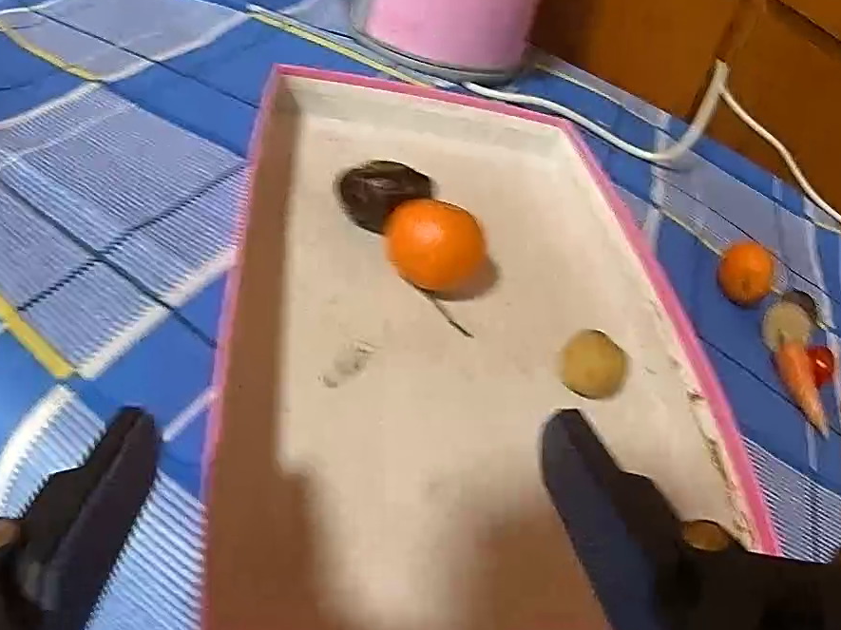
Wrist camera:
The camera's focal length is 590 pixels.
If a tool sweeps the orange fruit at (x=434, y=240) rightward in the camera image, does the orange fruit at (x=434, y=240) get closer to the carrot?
yes
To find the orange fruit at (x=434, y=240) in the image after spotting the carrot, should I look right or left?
left
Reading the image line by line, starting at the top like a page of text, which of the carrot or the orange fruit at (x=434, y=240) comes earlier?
the orange fruit
